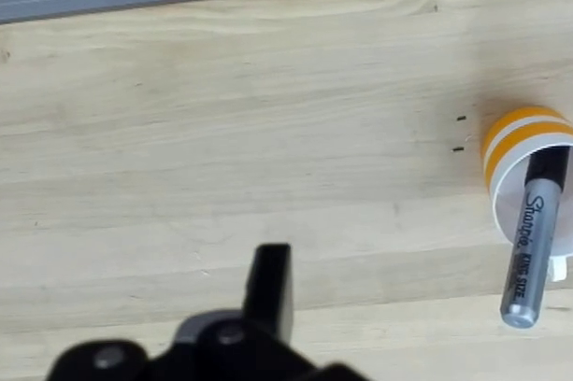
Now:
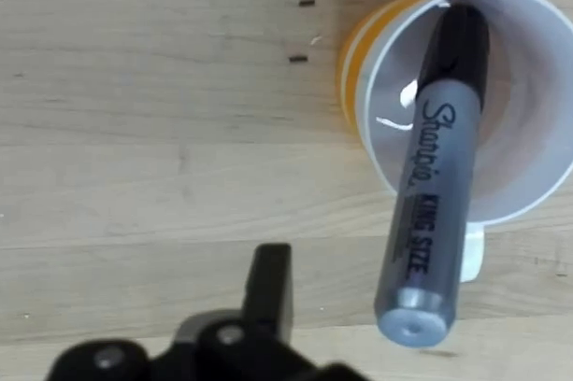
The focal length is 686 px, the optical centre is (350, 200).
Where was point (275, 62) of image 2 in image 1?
[444, 152]
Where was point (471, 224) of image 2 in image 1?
[556, 258]
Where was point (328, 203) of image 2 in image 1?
[482, 226]
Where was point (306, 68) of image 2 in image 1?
[463, 153]
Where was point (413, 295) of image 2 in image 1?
[517, 308]
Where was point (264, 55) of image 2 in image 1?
[438, 149]
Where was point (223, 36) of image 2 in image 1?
[414, 142]
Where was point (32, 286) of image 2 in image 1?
[320, 279]
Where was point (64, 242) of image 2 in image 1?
[335, 256]
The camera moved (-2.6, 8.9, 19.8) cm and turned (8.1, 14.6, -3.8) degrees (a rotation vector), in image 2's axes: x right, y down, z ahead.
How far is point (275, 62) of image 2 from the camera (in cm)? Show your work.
Match in image 1: (444, 152)
Lens distortion: small
Corrected for the turn = (444, 152) rotated by (-8.1, -14.6, 3.8) degrees = (268, 250)
Disparity in y = 250 - 62 = 188 px
Pixels from centre = 250 - 200 = 50 px
Depth = (focal length * move down - pixels from centre * move ahead) / disparity = (686 * 8.9 - 50 * 19.8) / 188 = (6105.4 - 990) / 188 = 5115.4 / 188 = 27.2 cm
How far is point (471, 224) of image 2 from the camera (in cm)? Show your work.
Match in image 1: (556, 258)
Lens distortion: small
Corrected for the turn = (556, 258) rotated by (-8.1, -14.6, 3.8) degrees = (370, 361)
Disparity in y = 361 - 224 = 137 px
Pixels from centre = 361 - 200 = 161 px
Depth = (focal length * move down - pixels from centre * move ahead) / disparity = (686 * 8.9 - 161 * 19.8) / 137 = (6105.4 - 3187.8) / 137 = 2917.6 / 137 = 21.3 cm
